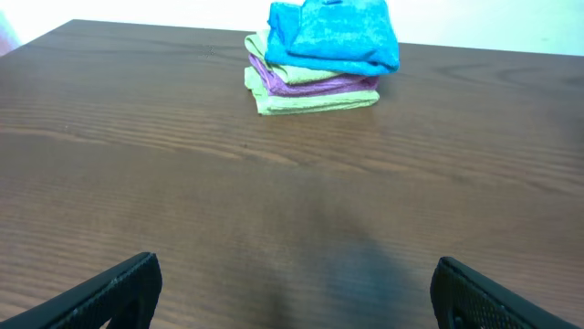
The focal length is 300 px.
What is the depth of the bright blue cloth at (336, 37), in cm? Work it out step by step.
Real size ≈ 14.4 cm
Opposite edges: (268, 37), (395, 37)
Size in pixels = 395 - 268 = 127 px
Depth = focal length * real size / size in pixels = 300 * 14.4 / 127 = 34.0 cm
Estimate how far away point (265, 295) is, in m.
0.219
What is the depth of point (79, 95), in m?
0.404
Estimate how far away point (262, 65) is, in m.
0.358
